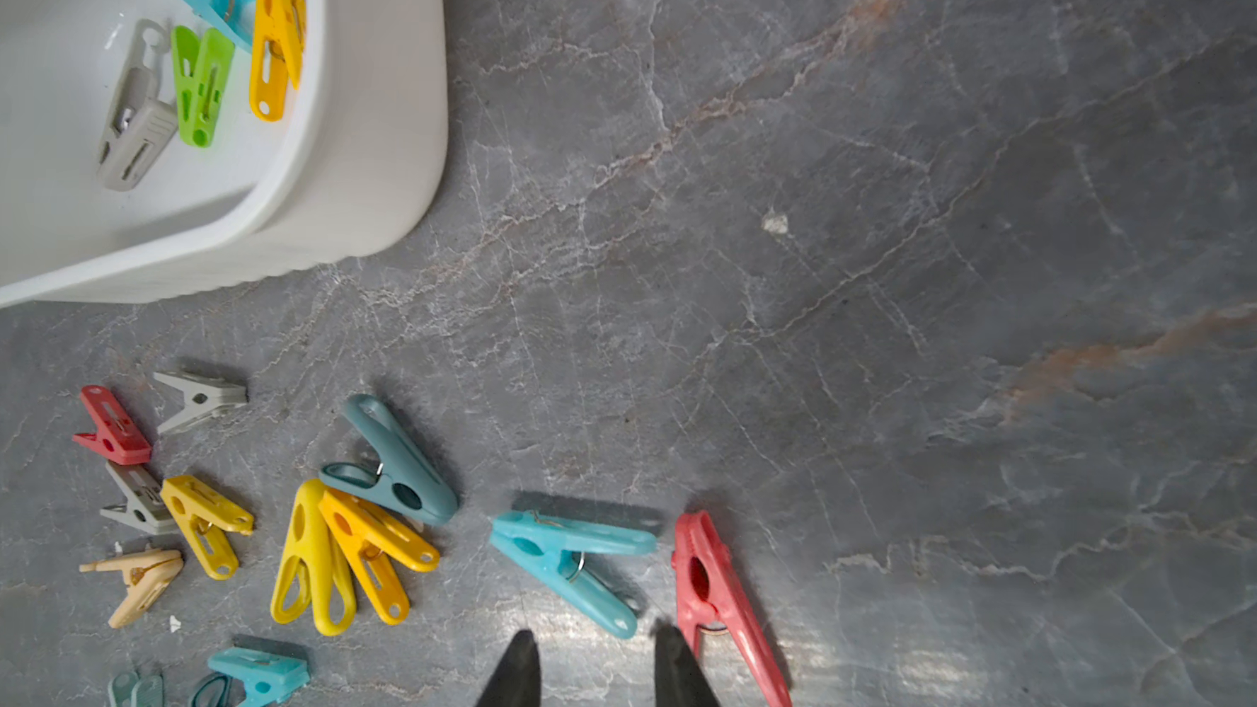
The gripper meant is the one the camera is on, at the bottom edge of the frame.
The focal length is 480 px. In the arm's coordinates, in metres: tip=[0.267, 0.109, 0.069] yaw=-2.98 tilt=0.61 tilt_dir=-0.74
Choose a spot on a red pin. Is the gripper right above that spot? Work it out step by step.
Red pin: pixel (729, 608)
Where the gripper would land: (666, 561)
Gap right in the picture ≈ 0.021 m
Gap up in the picture ≈ -0.006 m
Picture right, in the arm's axes = (cos(yaw), sin(yaw)) = (cos(-2.98), sin(-2.98)) = (-0.987, -0.161)
Picture up, in the arm's axes = (-sin(yaw), cos(yaw)) = (0.161, -0.987)
Move = gap right × picture right + gap up × picture up = 0.021 × (-0.987, -0.161) + (-0.006) × (0.161, -0.987) = (-0.022, 0.003) m
Goal = tip + move = (0.267, 0.109) + (-0.022, 0.003) = (0.245, 0.112) m
Distance to move = √((-0.022)² + 0.003²) = 0.022 m
Lined up (within 0.02 m)? 0.022 ≥ 0.02, so no
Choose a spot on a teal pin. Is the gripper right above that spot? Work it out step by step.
Teal pin: pixel (565, 566)
Where the gripper would land: (666, 561)
Gap right in the picture ≈ -0.032 m
Gap up in the picture ≈ -0.003 m
Picture right, in the arm's axes = (cos(yaw), sin(yaw)) = (cos(-2.98), sin(-2.98)) = (-0.987, -0.161)
Picture up, in the arm's axes = (-sin(yaw), cos(yaw)) = (0.161, -0.987)
Move = gap right × picture right + gap up × picture up = -0.032 × (-0.987, -0.161) + (-0.003) × (0.161, -0.987) = (0.031, 0.008) m
Goal = tip + move = (0.267, 0.109) + (0.031, 0.008) = (0.298, 0.117) m
Distance to move = √(0.031² + 0.008²) = 0.032 m
Lined up (within 0.02 m)? 0.032 ≥ 0.02, so no
